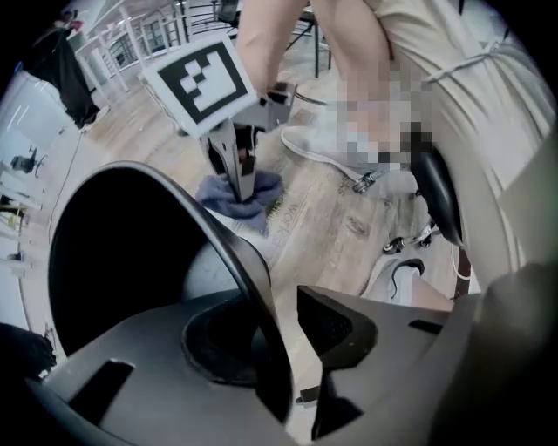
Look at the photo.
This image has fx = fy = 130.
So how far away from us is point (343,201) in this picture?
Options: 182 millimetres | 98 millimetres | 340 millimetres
340 millimetres
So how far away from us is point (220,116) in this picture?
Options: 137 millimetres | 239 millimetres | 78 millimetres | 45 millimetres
78 millimetres
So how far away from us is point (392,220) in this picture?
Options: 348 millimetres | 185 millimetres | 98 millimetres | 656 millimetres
348 millimetres
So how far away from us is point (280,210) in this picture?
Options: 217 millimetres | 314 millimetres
314 millimetres
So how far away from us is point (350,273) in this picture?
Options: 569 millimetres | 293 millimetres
293 millimetres
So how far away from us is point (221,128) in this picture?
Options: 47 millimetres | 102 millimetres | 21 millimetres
102 millimetres
